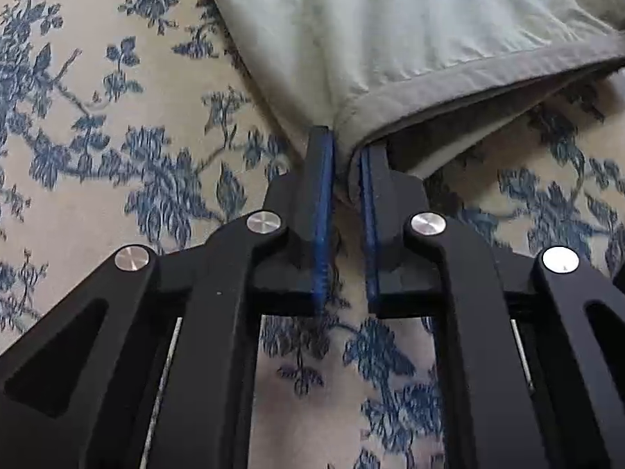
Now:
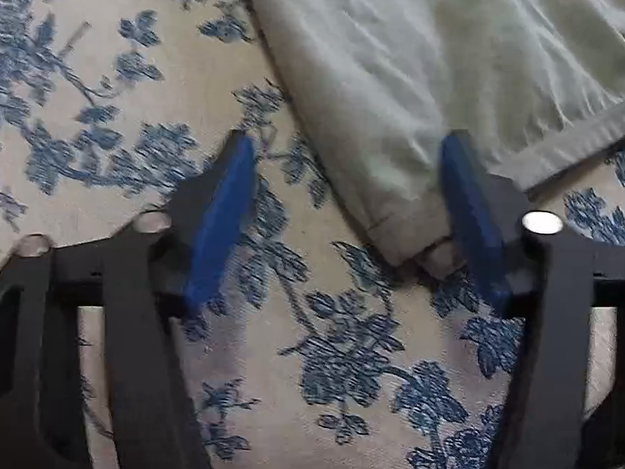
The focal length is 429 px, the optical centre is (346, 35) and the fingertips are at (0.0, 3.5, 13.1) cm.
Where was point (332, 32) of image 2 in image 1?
[288, 41]
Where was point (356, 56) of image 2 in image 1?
[309, 59]
